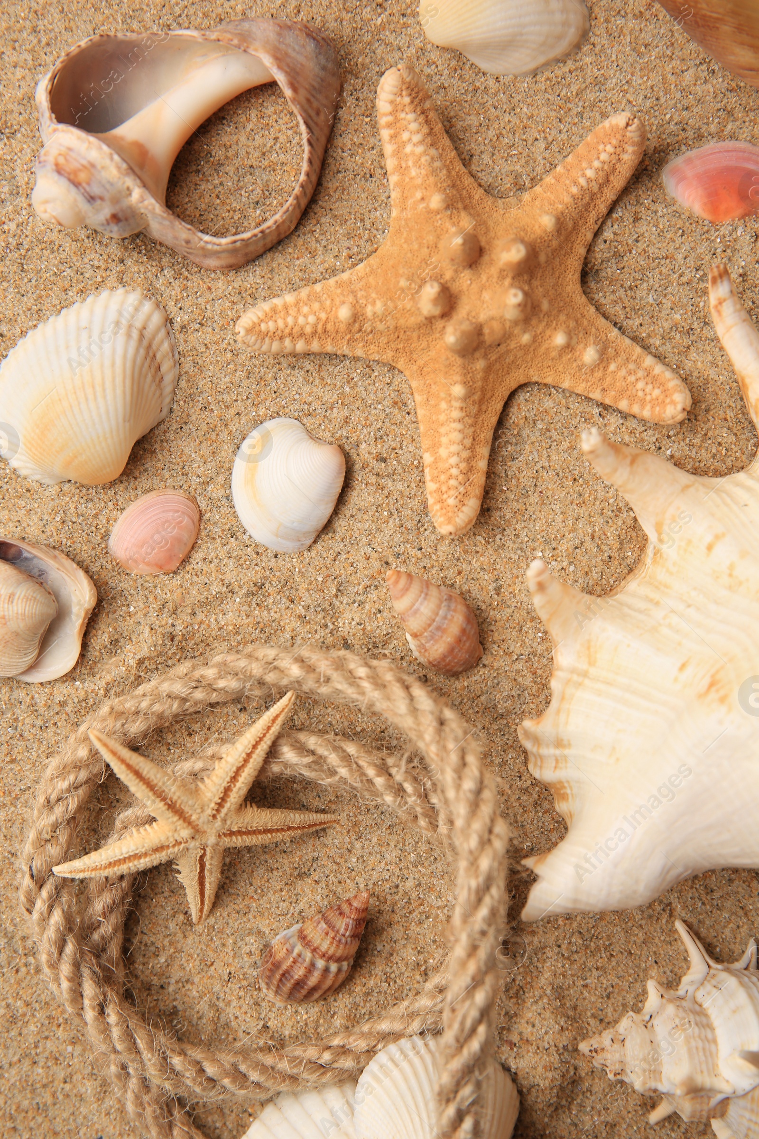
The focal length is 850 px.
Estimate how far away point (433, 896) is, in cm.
20.6
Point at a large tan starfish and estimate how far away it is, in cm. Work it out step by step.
Position in the image: (476, 296)
Edge pixels: (411, 67), (472, 522)
Apparent size = √((472 - 411)² + (522 - 67)²) = 459 px
Physical size ≈ 11.0 cm
Distance from the camera = focal length · physical size / apparent size = 850 · 11.0 / 459 = 20.4 cm
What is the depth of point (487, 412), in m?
0.21
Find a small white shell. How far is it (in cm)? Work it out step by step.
Position in the image: (286, 484)
Edge pixels: (282, 553), (289, 419)
Apparent size = √((289 - 282)² + (553 - 419)²) = 134 px
Physical size ≈ 3.3 cm
Distance from the camera = focal length · physical size / apparent size = 850 · 3.3 / 134 = 20.9 cm
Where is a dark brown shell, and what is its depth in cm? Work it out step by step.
Position in the image: (314, 954)
Edge pixels: (267, 997), (369, 895)
Apparent size = √((369 - 267)² + (997 - 895)²) = 144 px
Physical size ≈ 3.3 cm
Distance from the camera = focal length · physical size / apparent size = 850 · 3.3 / 144 = 19.5 cm
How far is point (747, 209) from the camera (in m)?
0.21
